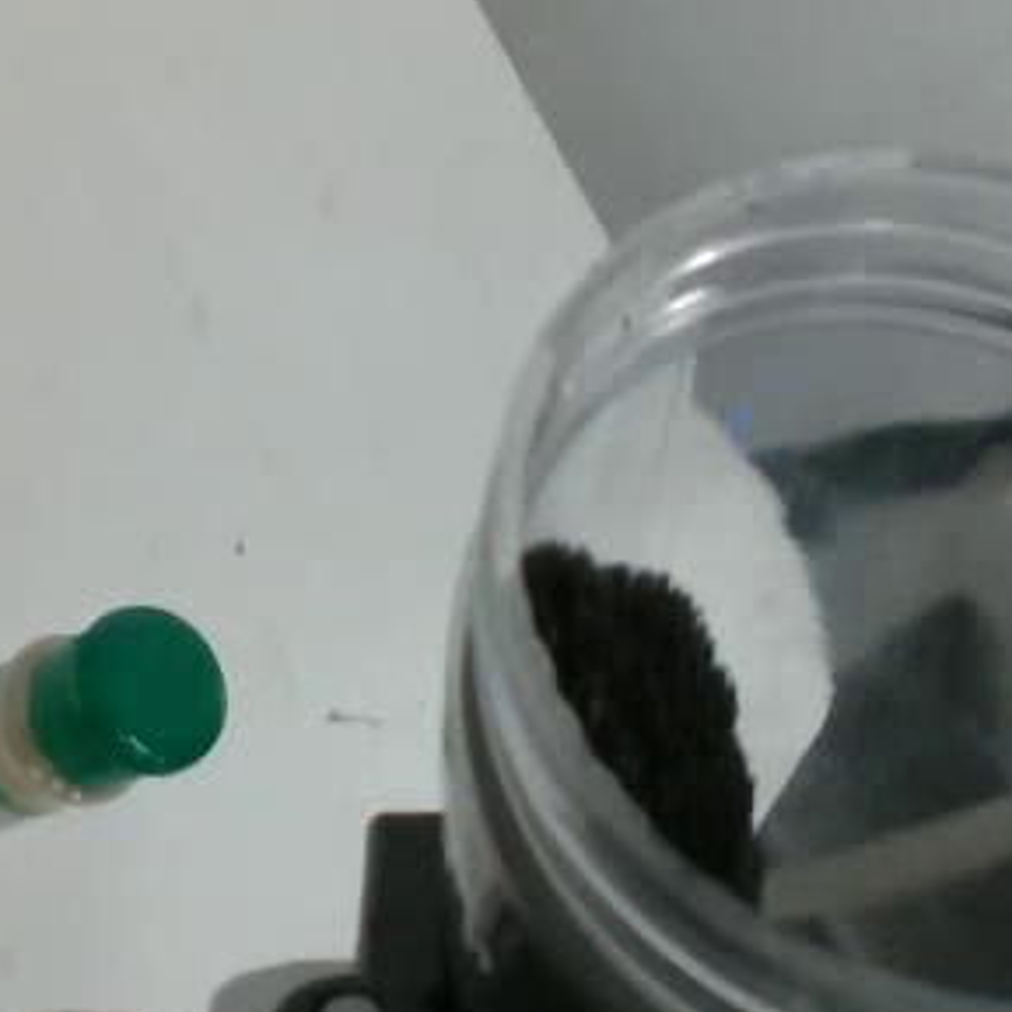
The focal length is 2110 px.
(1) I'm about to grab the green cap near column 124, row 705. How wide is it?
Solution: Around 4.0 cm
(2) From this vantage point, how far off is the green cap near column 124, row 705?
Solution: Around 43.0 cm
